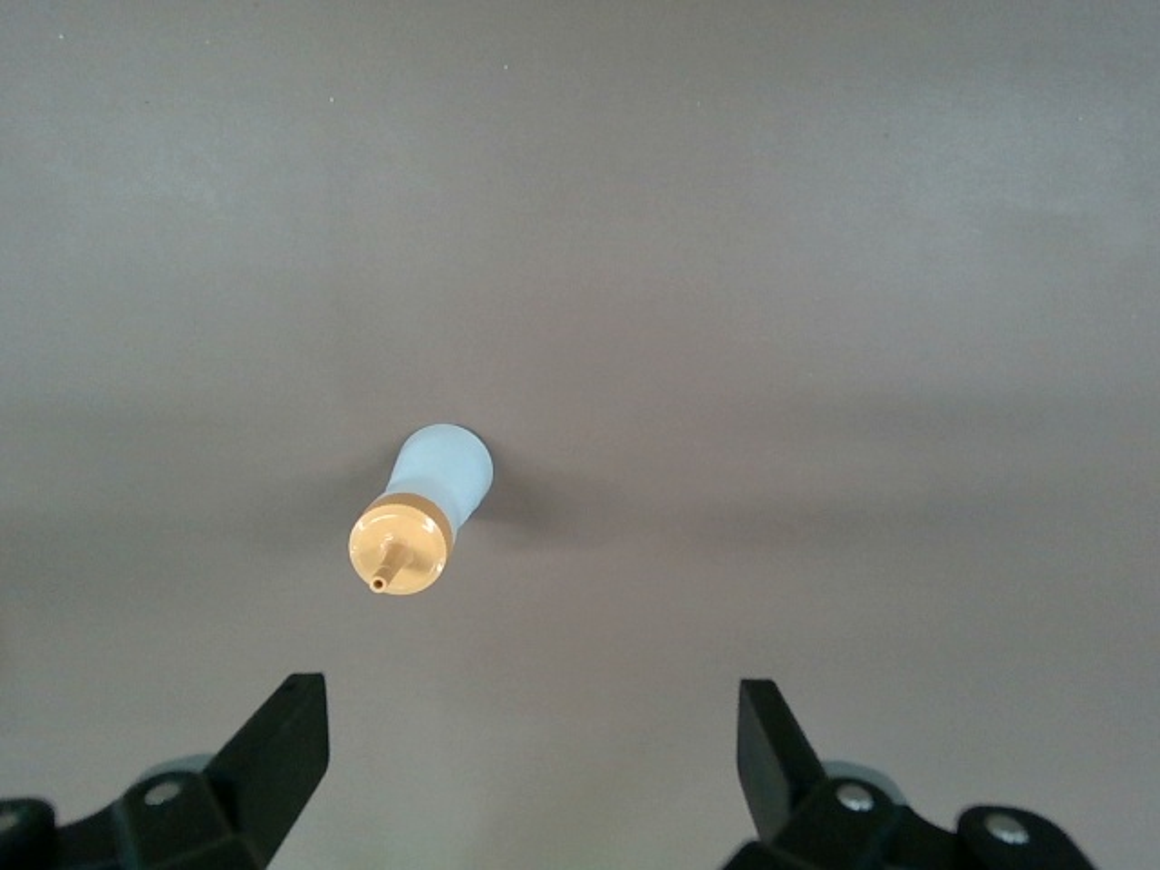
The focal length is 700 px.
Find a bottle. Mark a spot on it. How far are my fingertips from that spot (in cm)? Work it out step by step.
Where the fingertips would meet: pixel (538, 693), depth ≈ 16.4 cm
Bottle: pixel (441, 475), depth ≈ 43.4 cm
Ahead = object depth - fingertip depth = 43.4 - 16.4 = 27.0 cm
Right of the fingertips ≈ -7.8 cm
Down from the fingertips ≈ -3.6 cm
Straight-line distance = √(ahead² + right² + down²) = √(27.0² + (-7.8)² + (-3.6)²) = 28.3 cm
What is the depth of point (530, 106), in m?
0.47
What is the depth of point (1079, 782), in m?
0.60
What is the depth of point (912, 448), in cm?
52.9
